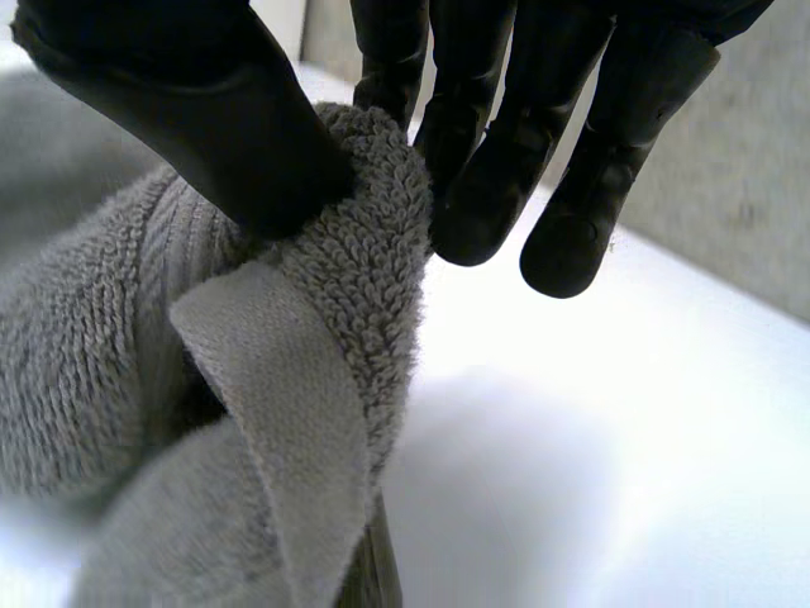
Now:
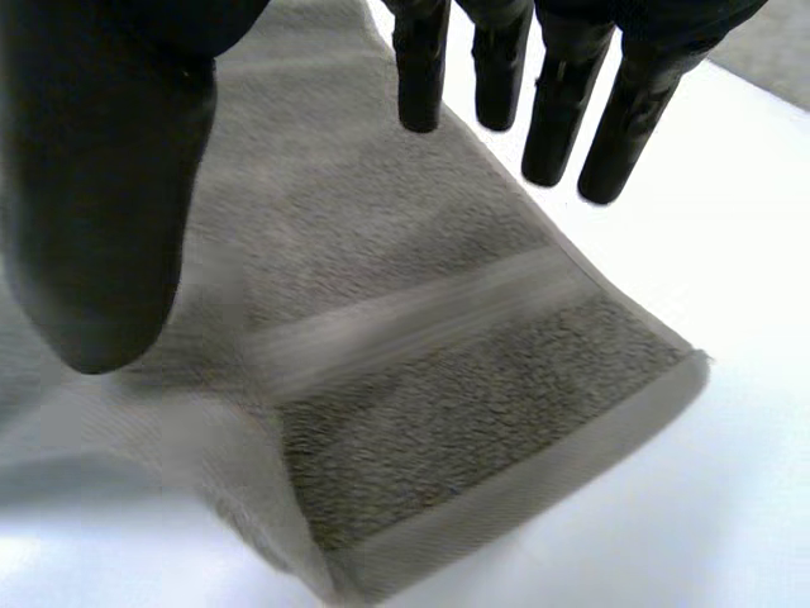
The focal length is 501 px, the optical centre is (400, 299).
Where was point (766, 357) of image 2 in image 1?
out of view
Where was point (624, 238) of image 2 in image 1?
[743, 533]
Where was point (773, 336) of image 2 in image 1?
out of view
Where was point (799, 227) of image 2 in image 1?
out of view
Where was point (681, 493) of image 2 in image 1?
out of view
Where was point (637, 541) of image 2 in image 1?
out of view
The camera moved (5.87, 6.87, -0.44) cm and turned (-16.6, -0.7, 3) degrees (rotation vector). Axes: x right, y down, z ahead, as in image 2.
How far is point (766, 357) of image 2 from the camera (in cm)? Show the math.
Match in image 1: out of view, so can't triangulate
Depth ≈ 24.1 cm
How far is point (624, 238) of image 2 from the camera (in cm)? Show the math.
Match in image 1: (743, 533)
Lens distortion: small
Without the rotation = (743, 533) rotated by (16.6, 0.7, -3) degrees = (731, 358)
Parallax in y = 358 - 238 = 120 px
Pixels from centre = 358 - 299 = 59 px
Depth = (focal length · move down - pixels from centre · move ahead) / parallax = (501 · 6.87 - 59 · (-0.44)) / 120 = (3441.87 - (-25.96)) / 120 = 3467.83 / 120 = 28.9 cm
